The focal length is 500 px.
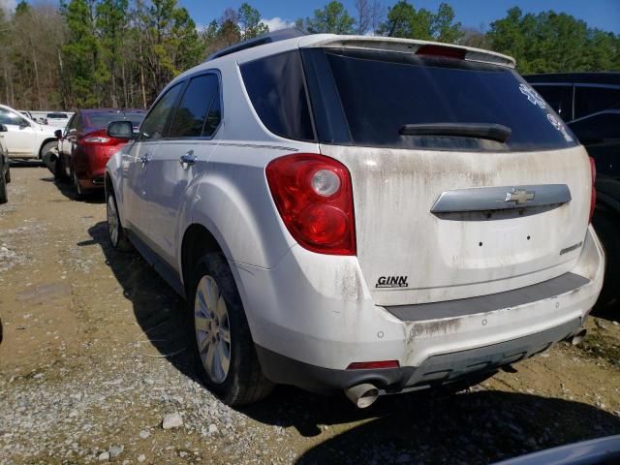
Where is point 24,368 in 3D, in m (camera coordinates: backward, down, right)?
(-3.05, 0.82, -1.73)

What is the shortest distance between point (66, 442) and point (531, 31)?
245 feet

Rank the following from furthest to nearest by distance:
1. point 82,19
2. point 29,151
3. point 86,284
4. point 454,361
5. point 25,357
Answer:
point 82,19 > point 29,151 > point 86,284 > point 25,357 > point 454,361

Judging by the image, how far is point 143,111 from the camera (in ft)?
32.6

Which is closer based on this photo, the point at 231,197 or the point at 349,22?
the point at 231,197

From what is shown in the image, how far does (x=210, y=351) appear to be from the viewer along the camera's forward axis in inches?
106

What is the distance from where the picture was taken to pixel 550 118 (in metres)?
2.60

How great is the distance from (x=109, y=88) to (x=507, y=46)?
148 ft

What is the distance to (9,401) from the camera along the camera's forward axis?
2684 millimetres

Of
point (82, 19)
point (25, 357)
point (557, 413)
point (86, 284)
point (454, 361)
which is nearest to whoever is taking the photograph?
point (454, 361)

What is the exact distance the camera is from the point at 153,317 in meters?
3.84

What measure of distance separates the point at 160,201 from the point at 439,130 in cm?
204

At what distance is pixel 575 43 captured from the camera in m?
63.7

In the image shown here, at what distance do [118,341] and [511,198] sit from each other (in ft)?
8.71

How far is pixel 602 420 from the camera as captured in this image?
2662mm

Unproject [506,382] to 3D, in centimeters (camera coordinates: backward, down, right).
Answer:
(-297, 88, 116)

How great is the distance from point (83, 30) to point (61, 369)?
4818 centimetres

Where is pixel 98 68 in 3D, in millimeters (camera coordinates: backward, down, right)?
(-45719, -14902, -19210)

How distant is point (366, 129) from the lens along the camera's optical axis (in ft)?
6.58

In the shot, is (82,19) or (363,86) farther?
(82,19)

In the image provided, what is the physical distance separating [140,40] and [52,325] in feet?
147

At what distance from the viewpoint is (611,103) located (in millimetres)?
4309

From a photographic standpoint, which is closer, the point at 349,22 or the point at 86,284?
the point at 86,284
